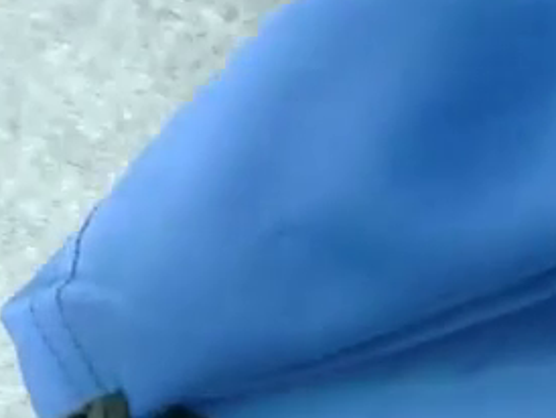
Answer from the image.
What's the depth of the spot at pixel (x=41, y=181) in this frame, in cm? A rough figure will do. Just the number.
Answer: 32
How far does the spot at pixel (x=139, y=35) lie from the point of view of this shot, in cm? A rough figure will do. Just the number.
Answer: 31
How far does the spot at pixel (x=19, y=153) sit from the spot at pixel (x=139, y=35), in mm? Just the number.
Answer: 60
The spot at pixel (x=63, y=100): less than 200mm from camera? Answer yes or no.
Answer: no
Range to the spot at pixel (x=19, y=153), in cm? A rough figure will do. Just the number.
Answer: 32
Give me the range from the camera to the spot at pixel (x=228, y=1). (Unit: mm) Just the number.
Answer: 303
